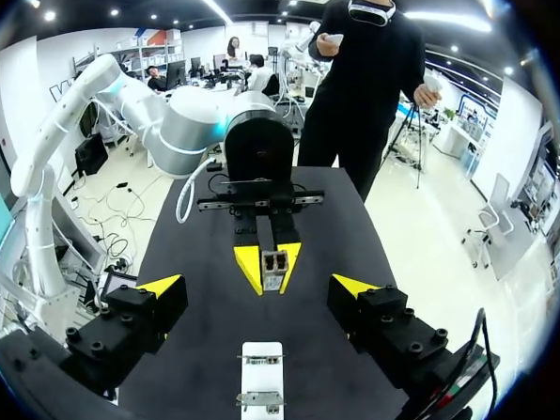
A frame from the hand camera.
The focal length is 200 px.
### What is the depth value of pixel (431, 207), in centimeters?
Maybe 189.0 centimeters.

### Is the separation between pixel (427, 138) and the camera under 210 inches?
yes

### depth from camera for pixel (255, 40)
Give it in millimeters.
Roughly 3864 millimeters.

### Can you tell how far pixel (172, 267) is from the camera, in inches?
Depth: 17.4 inches.

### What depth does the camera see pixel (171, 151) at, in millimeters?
300 millimeters, roughly.

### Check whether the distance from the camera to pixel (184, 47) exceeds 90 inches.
yes

